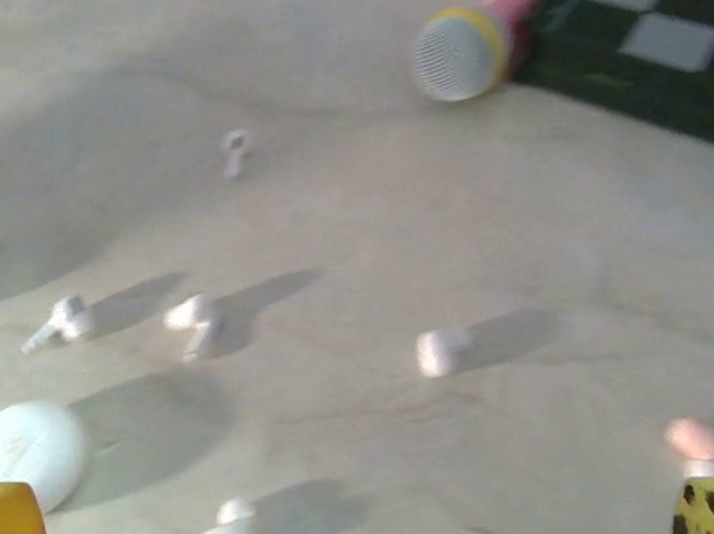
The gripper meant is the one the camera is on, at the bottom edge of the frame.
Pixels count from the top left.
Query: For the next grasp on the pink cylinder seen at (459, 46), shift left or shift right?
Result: Right
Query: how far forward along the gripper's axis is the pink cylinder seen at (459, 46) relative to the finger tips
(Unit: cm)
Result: Approximately 30.4 centimeters
